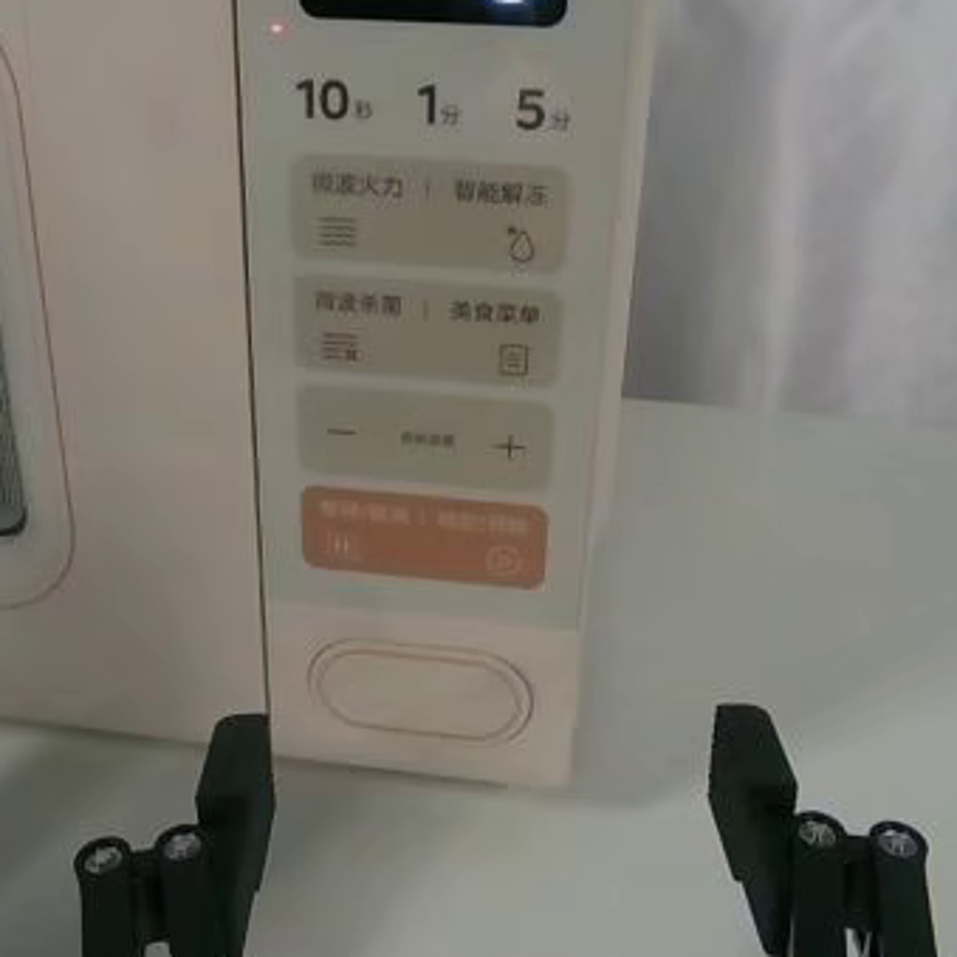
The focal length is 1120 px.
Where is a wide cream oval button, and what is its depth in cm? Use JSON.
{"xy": [405, 690], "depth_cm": 28.5}
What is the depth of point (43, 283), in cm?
25.5
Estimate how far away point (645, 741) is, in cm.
33.1
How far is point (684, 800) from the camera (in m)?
0.310
